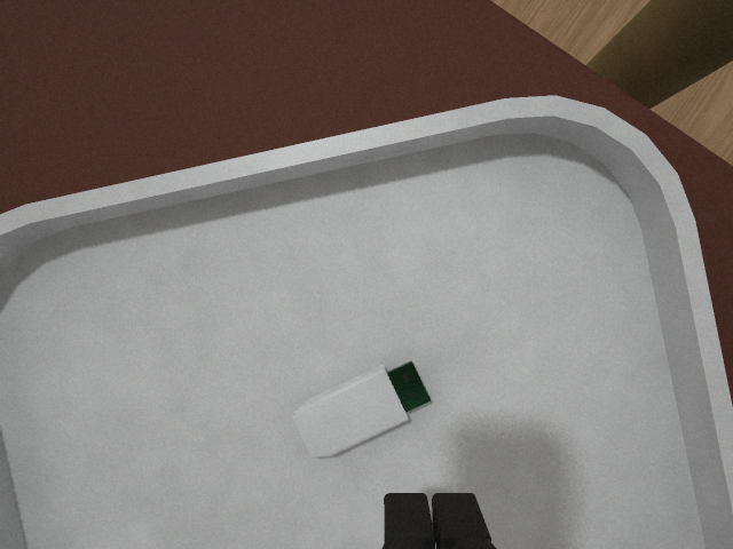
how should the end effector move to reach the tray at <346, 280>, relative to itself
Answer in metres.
left by 0.022 m, up by 0.048 m, forward by 0.065 m

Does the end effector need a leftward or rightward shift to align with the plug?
left

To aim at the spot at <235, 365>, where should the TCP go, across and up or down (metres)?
left by 0.060 m, up by 0.019 m

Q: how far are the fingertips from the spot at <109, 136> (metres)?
0.159 m

